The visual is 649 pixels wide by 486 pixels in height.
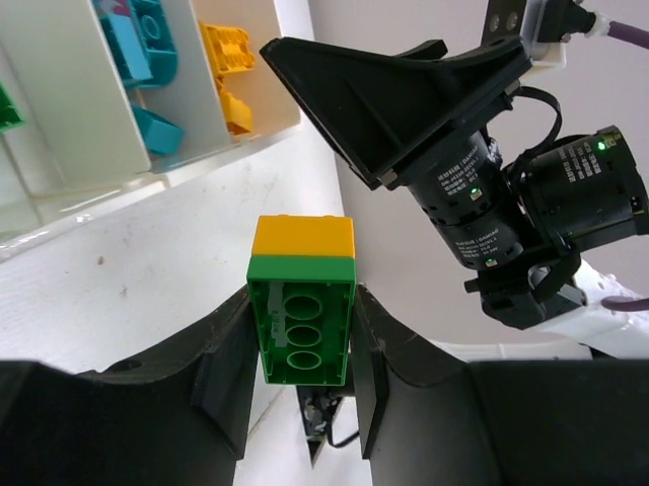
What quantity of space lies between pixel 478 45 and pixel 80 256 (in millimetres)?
707

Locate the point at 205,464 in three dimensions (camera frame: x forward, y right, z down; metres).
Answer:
(0.076, -0.023, 0.042)

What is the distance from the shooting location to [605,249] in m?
0.723

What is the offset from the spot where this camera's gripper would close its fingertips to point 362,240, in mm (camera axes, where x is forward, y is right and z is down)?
(682, 81, -33)

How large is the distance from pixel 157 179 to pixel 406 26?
2.243 ft

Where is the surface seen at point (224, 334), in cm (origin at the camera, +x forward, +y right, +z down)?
(9.3, -2.4, 2.0)

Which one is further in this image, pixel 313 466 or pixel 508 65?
pixel 313 466

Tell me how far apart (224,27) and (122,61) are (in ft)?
0.340

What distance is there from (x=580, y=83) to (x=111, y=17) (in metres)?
0.726

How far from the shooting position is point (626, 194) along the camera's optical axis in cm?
21.9

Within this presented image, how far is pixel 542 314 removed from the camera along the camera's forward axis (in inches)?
11.63

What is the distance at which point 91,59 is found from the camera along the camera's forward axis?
0.603ft

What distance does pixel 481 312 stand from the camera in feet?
2.623

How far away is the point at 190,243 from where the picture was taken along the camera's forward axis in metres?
0.328

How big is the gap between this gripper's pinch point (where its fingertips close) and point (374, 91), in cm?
10.9

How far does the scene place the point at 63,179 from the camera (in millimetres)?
219

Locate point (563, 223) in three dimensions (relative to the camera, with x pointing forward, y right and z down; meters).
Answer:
(0.241, 0.145, -0.016)

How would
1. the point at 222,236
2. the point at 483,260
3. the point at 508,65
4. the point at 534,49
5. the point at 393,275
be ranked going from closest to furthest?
the point at 508,65
the point at 534,49
the point at 483,260
the point at 222,236
the point at 393,275

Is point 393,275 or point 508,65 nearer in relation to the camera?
point 508,65

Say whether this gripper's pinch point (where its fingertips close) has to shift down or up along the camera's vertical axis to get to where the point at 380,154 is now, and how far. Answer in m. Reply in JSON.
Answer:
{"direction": "up", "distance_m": 0.065}

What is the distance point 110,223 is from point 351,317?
0.645 feet

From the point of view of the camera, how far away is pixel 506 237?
0.867ft

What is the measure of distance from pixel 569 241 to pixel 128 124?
270 millimetres

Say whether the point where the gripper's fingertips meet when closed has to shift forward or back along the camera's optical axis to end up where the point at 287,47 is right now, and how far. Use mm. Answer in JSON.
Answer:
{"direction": "forward", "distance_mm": 35}

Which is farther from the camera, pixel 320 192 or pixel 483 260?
pixel 320 192

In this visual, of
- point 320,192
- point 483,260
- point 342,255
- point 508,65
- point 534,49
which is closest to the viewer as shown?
point 342,255

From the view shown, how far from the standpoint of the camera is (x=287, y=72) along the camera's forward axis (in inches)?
7.40
